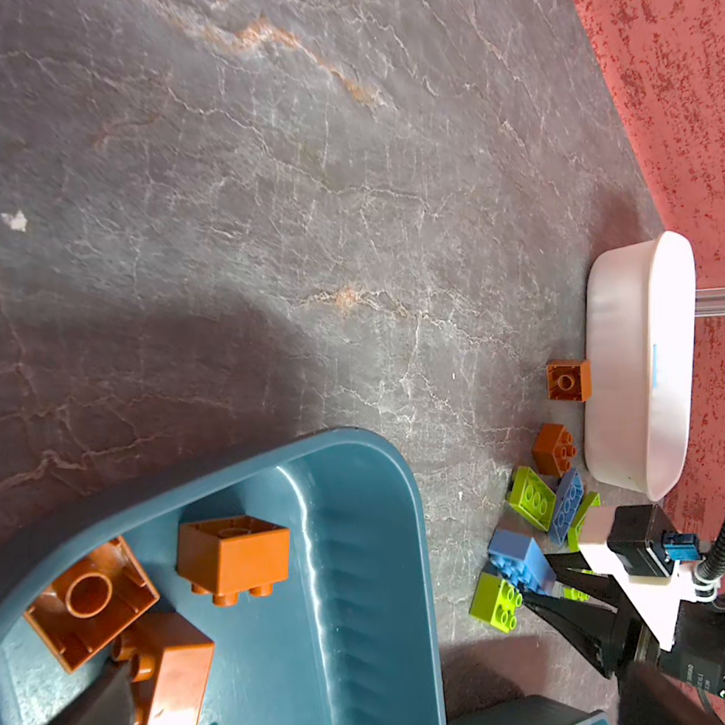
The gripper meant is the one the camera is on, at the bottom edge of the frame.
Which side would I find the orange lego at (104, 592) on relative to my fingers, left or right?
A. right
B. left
B
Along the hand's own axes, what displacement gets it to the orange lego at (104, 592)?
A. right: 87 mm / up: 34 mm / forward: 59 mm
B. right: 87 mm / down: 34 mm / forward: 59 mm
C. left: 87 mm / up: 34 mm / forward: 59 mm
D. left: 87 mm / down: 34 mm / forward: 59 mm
D
